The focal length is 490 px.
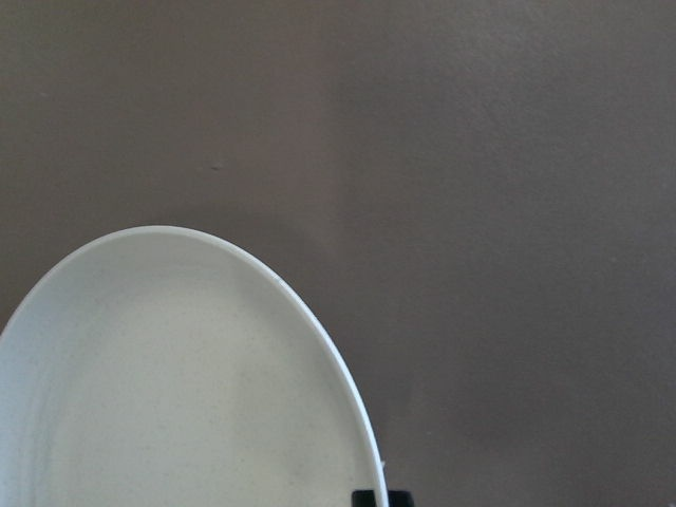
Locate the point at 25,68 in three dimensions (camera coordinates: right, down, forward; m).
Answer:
(-0.182, -0.107, 0.282)

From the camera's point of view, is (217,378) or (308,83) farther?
(308,83)

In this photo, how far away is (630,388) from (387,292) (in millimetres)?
98

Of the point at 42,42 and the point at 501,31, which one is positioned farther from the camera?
the point at 42,42

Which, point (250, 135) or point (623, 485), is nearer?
point (623, 485)

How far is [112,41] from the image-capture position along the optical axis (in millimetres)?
268

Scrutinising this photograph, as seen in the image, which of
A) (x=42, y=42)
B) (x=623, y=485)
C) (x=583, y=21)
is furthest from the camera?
(x=42, y=42)

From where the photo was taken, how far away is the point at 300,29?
24.0 centimetres

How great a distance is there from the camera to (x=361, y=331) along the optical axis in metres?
0.208

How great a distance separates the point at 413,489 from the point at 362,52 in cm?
19.2

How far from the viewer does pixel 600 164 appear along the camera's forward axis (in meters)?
0.196

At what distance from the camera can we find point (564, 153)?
0.200 meters

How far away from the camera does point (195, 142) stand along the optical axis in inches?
9.66

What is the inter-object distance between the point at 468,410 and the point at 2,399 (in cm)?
21.2

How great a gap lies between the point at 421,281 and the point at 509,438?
0.228 feet

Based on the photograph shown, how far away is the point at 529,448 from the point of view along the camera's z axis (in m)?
0.186

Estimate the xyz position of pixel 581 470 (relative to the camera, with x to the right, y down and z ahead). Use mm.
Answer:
(90, 81, 181)

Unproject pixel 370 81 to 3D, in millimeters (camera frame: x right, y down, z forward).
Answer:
(14, -79, 226)

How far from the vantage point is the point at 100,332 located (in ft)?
0.733

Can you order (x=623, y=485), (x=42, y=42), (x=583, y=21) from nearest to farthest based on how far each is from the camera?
(x=623, y=485)
(x=583, y=21)
(x=42, y=42)

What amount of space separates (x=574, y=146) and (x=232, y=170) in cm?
15.2

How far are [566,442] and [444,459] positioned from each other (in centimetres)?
4.6

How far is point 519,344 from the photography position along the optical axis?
19.3 centimetres
